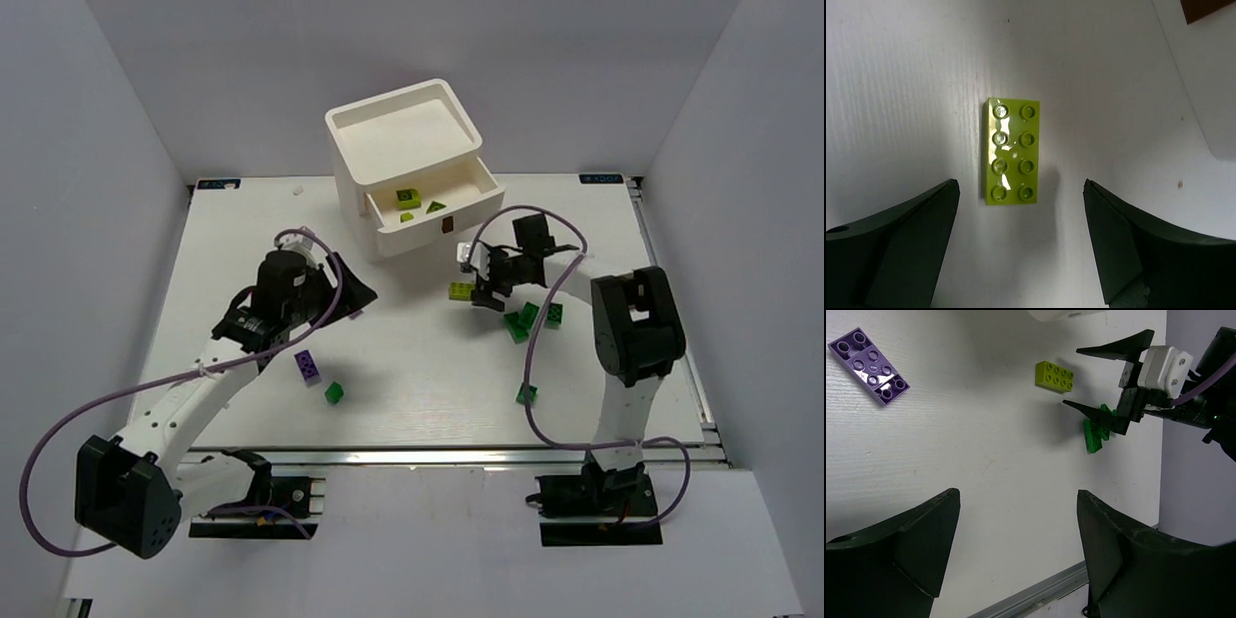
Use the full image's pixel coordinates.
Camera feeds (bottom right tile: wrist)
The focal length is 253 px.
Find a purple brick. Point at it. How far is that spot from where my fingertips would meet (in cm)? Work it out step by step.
Where the fingertips would meet: at (1017, 495), depth ≈ 14.9 cm
Purple brick: at (869, 366), depth ≈ 23.0 cm
Ahead = object depth - fingertip depth = 23.0 - 14.9 = 8.1 cm
Right of the fingertips ≈ -14.0 cm
Down from the fingertips ≈ -10.9 cm
Straight-line distance = √(ahead² + right² + down²) = √(8.1² + (-14.0)² + (-10.9)²) = 19.5 cm
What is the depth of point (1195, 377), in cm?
32.0
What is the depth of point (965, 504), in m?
0.324
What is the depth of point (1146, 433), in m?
0.623
